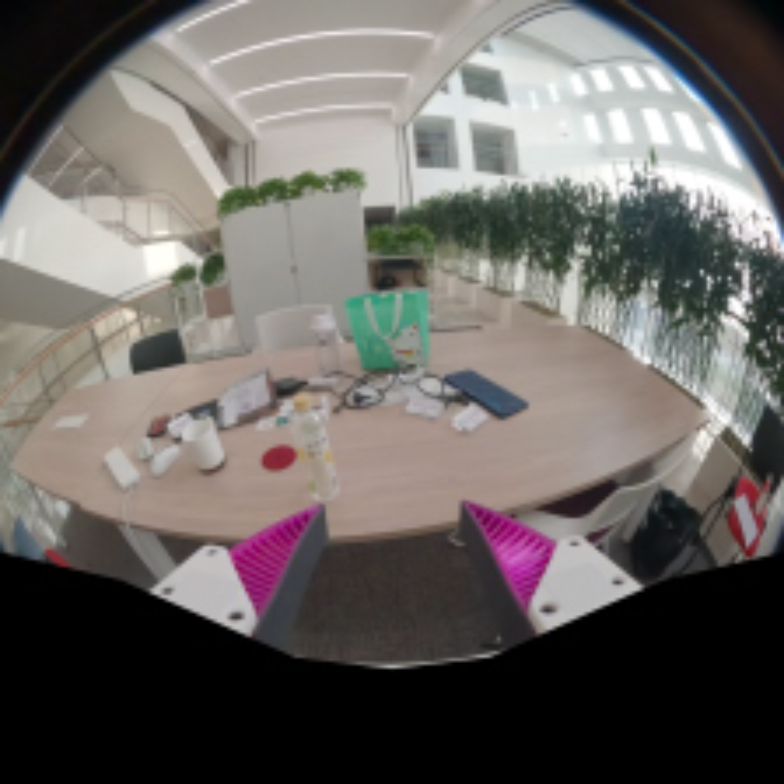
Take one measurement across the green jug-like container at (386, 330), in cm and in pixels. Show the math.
Physical span ≈ 26.2 cm
Edge pixels: (351, 330), (428, 330)
Apparent span = 428 - 351 = 77 px
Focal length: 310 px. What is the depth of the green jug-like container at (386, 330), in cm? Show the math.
Depth = focal length × physical span / apparent span = 310 × 26.2 / 77 = 105.5 cm
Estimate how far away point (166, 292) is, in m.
4.261
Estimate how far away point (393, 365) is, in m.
1.061
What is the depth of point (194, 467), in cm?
65.1
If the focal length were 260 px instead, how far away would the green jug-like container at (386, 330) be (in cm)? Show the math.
Depth = focal length × physical span / apparent span = 260 × 26.2 / 77 = 88.5 cm
